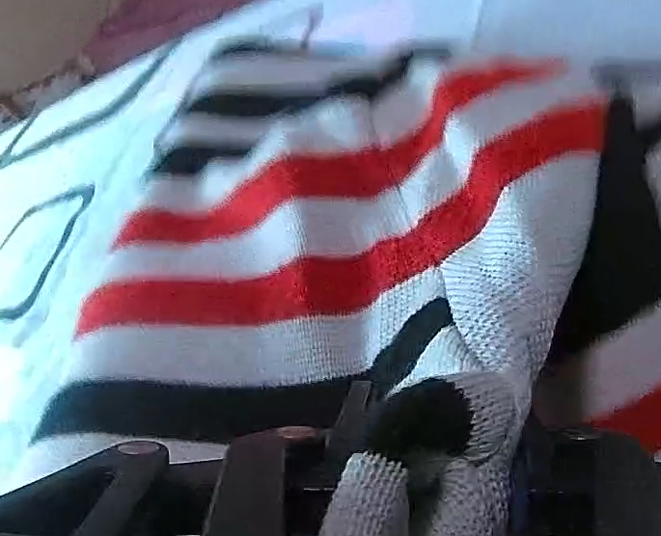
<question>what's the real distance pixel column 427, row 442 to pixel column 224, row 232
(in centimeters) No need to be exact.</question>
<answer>approx 12 cm</answer>
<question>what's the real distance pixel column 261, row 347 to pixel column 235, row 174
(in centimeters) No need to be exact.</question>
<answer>approx 7 cm</answer>
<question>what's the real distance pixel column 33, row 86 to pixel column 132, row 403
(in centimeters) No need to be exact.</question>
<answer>approx 150 cm</answer>
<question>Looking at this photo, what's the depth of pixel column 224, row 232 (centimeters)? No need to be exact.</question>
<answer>Depth: 21 cm.</answer>
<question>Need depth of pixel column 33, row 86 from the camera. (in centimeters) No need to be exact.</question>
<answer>Pixel column 33, row 86 sits about 148 cm away.</answer>
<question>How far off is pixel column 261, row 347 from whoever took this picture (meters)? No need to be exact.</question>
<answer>Approximately 0.18 m.</answer>
